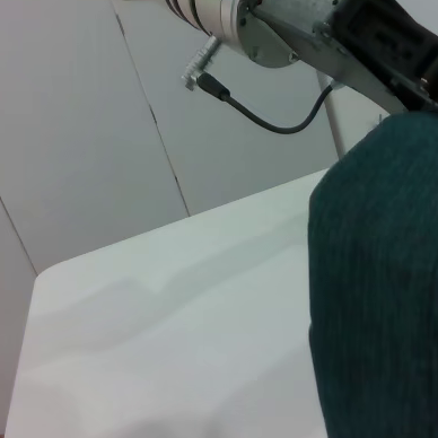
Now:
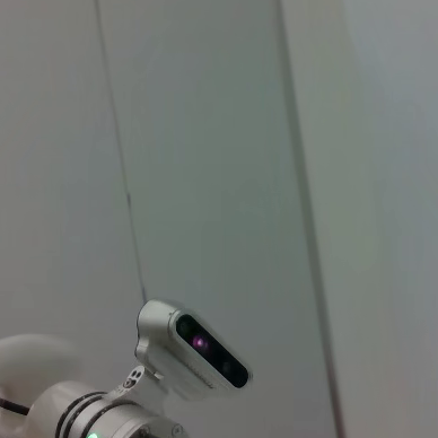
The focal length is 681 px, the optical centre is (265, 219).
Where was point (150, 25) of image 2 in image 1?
out of view
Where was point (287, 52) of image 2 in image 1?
out of view
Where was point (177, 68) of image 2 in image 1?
out of view
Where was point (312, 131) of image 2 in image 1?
out of view
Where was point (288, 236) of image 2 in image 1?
out of view
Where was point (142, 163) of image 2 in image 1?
out of view
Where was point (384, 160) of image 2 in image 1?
out of view
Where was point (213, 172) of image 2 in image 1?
out of view
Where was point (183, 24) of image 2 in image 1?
out of view
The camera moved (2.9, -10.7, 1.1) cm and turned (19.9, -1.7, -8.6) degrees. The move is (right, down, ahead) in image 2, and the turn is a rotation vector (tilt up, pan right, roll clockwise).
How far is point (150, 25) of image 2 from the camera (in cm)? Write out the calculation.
Same point in image 1: out of view, so can't triangulate
Estimated depth ≈ 134.8 cm
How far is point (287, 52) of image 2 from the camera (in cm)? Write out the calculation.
Same point in image 1: out of view, so can't triangulate
Estimated depth ≈ 134.8 cm
